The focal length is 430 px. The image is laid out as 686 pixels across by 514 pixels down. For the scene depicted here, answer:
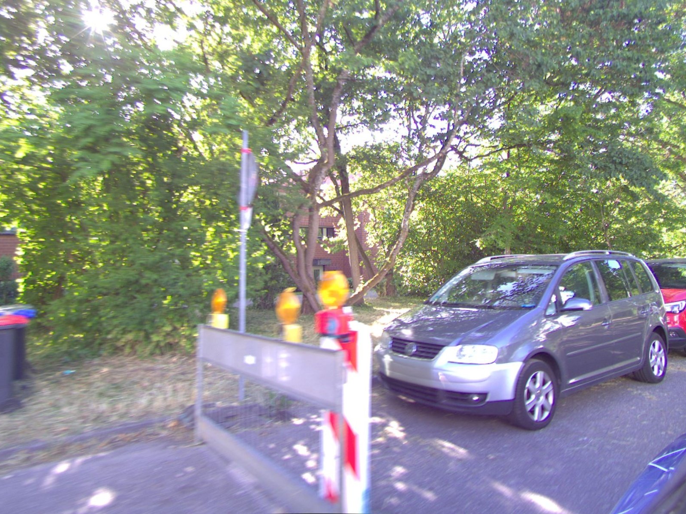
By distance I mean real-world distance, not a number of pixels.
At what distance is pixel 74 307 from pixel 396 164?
1064cm

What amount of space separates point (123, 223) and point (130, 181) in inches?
22.3

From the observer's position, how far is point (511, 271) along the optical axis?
515cm

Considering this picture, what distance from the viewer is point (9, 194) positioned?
5264 millimetres

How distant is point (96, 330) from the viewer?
6530 mm

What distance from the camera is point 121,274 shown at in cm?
528

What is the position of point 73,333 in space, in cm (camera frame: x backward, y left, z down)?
(-766, 500, 137)

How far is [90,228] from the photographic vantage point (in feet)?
19.3

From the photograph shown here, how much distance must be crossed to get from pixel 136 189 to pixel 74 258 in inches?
93.1

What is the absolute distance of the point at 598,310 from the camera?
16.1ft

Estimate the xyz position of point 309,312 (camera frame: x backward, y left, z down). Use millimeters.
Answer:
(-10080, 796, 1264)

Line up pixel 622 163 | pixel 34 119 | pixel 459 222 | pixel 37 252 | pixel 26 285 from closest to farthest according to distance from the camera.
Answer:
1. pixel 34 119
2. pixel 37 252
3. pixel 622 163
4. pixel 26 285
5. pixel 459 222

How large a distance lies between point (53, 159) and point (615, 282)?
7.08 metres

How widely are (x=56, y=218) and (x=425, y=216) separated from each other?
12.0 m

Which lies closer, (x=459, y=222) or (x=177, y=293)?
(x=177, y=293)

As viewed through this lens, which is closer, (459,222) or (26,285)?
(26,285)

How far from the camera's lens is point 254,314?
10966mm

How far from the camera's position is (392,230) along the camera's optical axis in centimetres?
1542

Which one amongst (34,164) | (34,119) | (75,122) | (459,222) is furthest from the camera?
(459,222)

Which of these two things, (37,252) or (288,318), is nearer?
(37,252)

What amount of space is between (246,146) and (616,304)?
458cm

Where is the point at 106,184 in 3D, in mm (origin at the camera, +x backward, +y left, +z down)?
(-5562, 3180, -944)

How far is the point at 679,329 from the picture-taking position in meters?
6.83
